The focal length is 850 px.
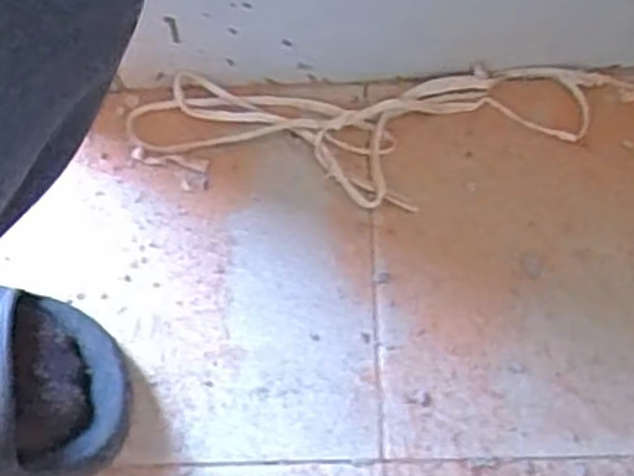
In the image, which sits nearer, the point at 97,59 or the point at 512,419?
the point at 97,59

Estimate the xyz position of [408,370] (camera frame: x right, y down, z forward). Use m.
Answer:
(0.053, 0.078, 0.500)

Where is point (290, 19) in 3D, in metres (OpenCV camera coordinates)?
(-0.016, -0.135, 0.522)

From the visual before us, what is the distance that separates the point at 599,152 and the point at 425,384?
206mm

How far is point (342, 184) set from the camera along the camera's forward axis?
547mm

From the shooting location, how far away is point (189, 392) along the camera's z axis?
494 millimetres

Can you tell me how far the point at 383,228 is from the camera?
0.539m

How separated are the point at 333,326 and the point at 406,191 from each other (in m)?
0.103

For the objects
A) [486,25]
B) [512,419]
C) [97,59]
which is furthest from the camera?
[486,25]

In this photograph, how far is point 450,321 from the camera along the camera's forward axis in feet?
1.686

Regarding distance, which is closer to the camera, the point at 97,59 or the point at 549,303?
the point at 97,59

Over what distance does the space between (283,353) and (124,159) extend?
169 millimetres

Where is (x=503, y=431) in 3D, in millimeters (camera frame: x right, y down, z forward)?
(107, 110, 487)

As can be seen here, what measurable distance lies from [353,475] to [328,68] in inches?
10.42

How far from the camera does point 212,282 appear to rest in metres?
0.521

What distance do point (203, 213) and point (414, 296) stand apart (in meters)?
0.142

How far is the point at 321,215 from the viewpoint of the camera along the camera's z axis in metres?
0.541

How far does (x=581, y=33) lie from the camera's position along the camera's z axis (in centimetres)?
55.4

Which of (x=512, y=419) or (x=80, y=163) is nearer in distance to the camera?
(x=512, y=419)

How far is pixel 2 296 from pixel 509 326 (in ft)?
0.966

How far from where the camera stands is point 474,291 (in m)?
0.523

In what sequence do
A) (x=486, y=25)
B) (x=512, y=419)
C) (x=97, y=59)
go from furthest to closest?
1. (x=486, y=25)
2. (x=512, y=419)
3. (x=97, y=59)

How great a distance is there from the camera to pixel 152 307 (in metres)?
0.514
